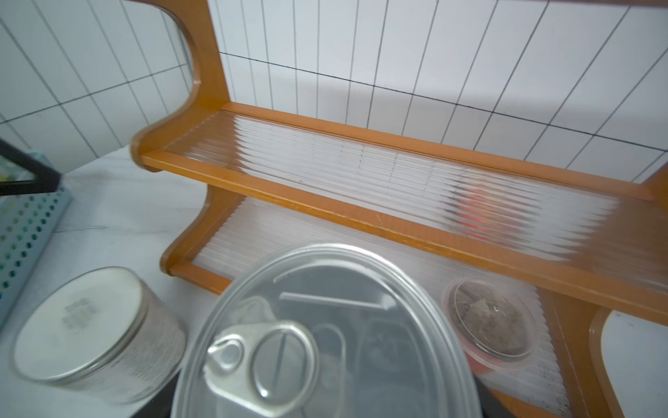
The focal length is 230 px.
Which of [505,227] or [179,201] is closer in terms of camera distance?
[505,227]

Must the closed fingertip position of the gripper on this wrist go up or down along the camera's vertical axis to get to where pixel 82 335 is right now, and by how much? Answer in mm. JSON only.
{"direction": "down", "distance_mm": 39}

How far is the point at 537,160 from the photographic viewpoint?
0.402 metres

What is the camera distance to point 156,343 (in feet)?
0.707

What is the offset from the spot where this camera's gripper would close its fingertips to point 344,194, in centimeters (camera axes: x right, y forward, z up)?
(1.7, 13.2, 6.4)

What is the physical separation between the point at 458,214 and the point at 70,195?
0.621 m

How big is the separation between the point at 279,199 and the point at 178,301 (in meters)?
0.212

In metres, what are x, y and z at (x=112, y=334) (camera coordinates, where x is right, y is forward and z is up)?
(-0.165, 0.180, -0.090)

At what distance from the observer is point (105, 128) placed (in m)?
0.546

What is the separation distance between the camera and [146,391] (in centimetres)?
22.9

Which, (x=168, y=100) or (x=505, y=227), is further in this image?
(x=168, y=100)

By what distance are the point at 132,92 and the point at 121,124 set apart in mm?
78

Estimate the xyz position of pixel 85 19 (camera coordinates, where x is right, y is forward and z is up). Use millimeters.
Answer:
(-481, 466, 354)

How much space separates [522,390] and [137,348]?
37.3cm

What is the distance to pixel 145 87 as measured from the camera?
0.592m

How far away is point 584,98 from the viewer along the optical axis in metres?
0.334

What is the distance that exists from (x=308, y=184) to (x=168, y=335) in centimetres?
19.7

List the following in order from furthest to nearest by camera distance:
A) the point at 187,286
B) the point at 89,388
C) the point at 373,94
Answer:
1. the point at 373,94
2. the point at 187,286
3. the point at 89,388

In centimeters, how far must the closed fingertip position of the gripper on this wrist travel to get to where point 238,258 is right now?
28.3

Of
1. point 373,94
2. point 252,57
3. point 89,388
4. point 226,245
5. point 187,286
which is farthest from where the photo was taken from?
point 252,57

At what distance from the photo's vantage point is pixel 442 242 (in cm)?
17.8

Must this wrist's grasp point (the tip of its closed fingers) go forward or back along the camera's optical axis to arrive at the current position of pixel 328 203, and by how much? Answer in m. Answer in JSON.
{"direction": "forward", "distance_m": 0.112}

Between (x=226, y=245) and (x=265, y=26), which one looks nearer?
(x=226, y=245)

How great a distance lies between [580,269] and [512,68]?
320 millimetres

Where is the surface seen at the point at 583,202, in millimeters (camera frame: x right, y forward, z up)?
(251, 227, 7)

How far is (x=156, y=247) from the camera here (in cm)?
35.8

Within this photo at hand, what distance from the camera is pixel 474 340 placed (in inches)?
7.93
